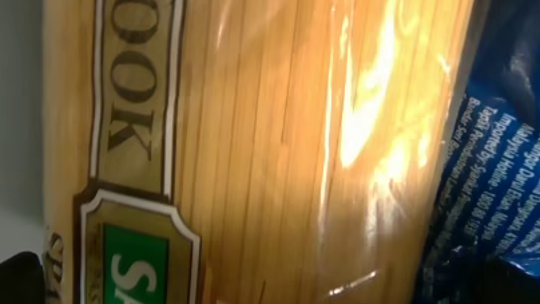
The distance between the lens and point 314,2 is 0.060m.
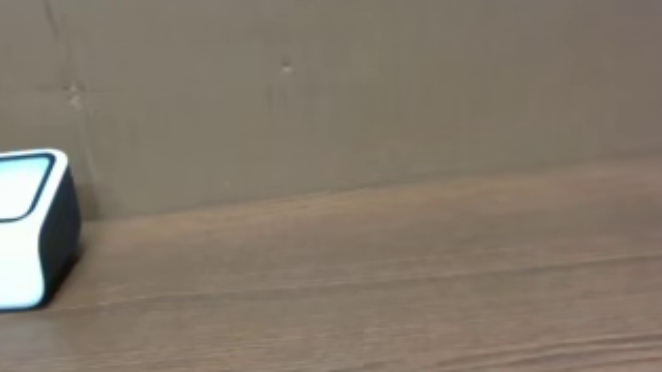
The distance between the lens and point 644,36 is 0.616m.
